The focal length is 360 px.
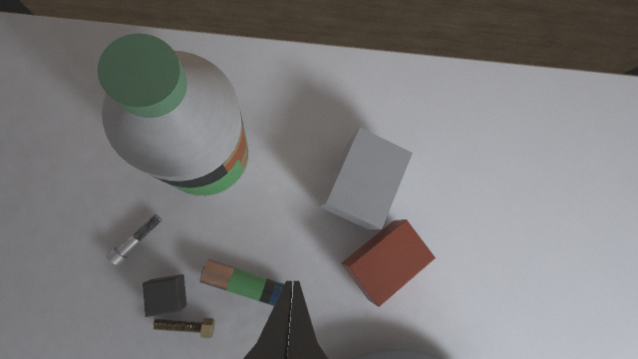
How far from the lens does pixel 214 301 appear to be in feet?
0.925

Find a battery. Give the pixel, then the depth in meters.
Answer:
(240, 282), 0.269 meters

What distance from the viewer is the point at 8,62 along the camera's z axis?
0.286 meters

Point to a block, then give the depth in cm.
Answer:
(388, 261), 27.5 cm

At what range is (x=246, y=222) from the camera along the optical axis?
29.4 cm

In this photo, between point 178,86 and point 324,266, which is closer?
point 178,86

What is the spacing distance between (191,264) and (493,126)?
29.7 centimetres

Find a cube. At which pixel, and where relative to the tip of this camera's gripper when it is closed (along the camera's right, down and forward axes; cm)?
(164, 295), offset (-9.8, 3.5, 9.8)

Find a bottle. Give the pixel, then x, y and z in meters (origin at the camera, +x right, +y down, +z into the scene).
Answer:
(172, 117), at (-0.064, -0.027, 0.157)

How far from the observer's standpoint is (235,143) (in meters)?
0.202

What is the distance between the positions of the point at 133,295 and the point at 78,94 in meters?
0.167

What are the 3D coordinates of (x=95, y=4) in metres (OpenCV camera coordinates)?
(-0.478, -0.373, 0.765)

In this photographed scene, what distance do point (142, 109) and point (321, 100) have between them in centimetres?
19.8

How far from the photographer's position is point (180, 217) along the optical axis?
287 millimetres

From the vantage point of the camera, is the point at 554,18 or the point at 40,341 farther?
the point at 554,18

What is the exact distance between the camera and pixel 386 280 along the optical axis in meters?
0.273

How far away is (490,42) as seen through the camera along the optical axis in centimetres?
87.1

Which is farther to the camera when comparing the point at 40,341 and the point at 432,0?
the point at 432,0

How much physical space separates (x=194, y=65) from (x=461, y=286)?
0.274 meters

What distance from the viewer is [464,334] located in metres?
0.307

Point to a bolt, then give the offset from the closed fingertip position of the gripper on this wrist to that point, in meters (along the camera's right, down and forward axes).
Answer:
[186,326], offset (-0.087, 0.062, 0.110)

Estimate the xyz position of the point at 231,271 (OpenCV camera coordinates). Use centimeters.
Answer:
(-6.6, 7.0, 27.2)
